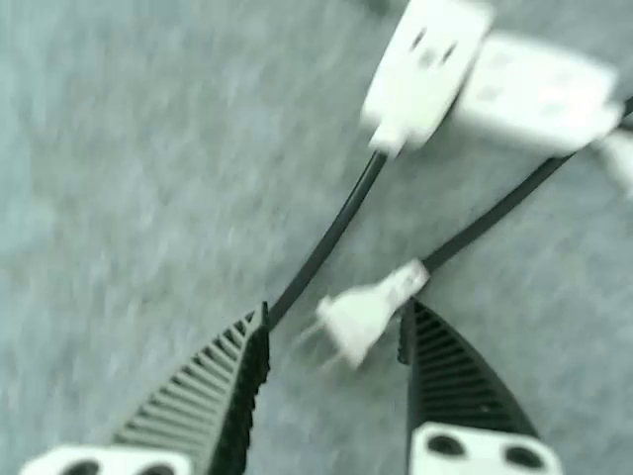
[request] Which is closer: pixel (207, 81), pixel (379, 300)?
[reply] pixel (379, 300)
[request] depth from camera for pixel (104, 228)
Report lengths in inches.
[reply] 6.6in
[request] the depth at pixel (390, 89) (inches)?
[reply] 6.6in
